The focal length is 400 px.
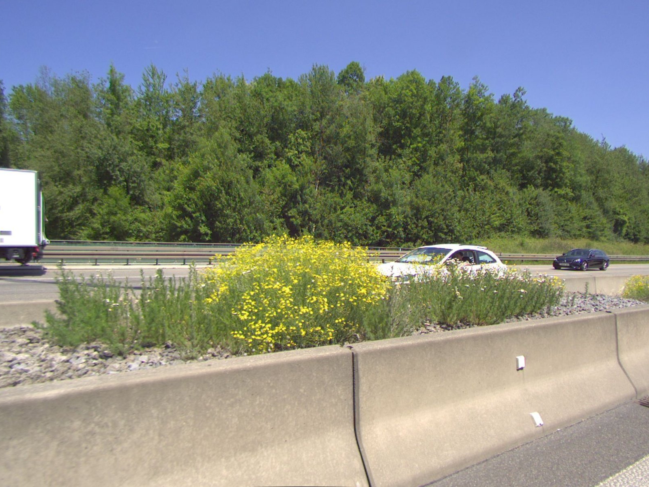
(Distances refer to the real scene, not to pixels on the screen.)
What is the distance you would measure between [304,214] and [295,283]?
118 feet

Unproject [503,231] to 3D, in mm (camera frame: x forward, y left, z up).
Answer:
(47936, -20896, 1306)

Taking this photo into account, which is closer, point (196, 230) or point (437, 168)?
point (196, 230)

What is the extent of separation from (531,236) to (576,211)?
16525 mm

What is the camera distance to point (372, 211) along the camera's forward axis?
127 ft

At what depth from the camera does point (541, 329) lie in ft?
12.1

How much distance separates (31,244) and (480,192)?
46.7 m

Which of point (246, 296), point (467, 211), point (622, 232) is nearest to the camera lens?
point (246, 296)

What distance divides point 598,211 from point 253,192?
61.4 meters

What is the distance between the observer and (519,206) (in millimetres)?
50447

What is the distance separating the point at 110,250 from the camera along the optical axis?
17858 millimetres

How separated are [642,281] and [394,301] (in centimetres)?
810

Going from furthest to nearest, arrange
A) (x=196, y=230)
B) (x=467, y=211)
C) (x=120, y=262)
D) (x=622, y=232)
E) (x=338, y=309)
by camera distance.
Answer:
(x=622, y=232), (x=467, y=211), (x=196, y=230), (x=120, y=262), (x=338, y=309)

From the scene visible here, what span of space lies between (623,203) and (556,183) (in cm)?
2242

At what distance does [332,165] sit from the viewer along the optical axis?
5175cm

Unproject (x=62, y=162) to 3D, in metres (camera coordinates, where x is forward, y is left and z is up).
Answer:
(33.87, 22.93, 6.78)

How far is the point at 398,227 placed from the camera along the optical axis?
3864 centimetres

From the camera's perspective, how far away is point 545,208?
5161 centimetres

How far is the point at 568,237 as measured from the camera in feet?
174

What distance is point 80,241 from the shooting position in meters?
14.0

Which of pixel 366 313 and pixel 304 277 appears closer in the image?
pixel 304 277

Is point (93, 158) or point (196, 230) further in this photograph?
point (93, 158)

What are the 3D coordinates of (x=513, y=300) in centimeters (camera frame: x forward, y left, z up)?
(417, -192, -56)
